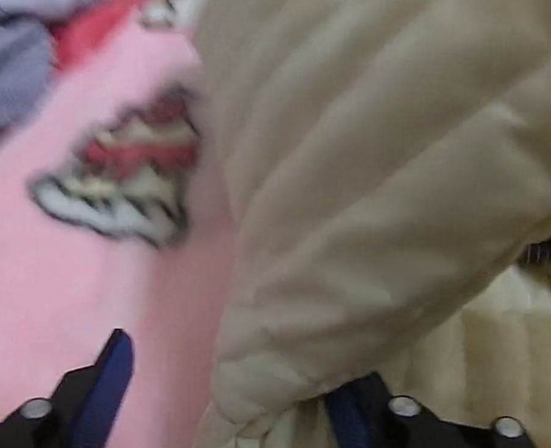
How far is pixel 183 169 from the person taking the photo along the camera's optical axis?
0.191m

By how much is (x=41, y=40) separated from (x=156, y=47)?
0.312 ft

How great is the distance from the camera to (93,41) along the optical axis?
258 mm

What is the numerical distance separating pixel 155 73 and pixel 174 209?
126 mm

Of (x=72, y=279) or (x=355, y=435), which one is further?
(x=72, y=279)

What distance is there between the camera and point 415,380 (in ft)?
0.372

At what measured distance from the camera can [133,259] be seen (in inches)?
6.40

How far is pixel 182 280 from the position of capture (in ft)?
0.530

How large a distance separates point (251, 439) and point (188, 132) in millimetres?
162

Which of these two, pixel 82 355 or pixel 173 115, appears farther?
pixel 173 115

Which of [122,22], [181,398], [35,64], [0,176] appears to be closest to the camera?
[181,398]

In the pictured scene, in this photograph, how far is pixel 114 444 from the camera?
119mm

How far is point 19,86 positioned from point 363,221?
0.235 metres

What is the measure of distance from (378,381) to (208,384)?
0.079 metres

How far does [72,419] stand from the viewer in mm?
64

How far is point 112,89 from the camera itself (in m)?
0.231

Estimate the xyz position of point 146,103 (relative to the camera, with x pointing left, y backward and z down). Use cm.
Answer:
(8.0, -21.9, -7.8)

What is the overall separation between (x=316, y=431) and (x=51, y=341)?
0.115 metres

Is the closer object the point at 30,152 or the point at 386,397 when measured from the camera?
the point at 386,397

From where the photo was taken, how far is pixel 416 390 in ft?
0.367

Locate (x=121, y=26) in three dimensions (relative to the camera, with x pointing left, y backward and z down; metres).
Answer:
(0.131, -0.283, -0.180)

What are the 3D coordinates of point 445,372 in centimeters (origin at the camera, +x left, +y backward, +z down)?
(-6.1, -11.5, 5.0)

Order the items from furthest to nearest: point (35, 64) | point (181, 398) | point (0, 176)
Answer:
point (35, 64)
point (0, 176)
point (181, 398)
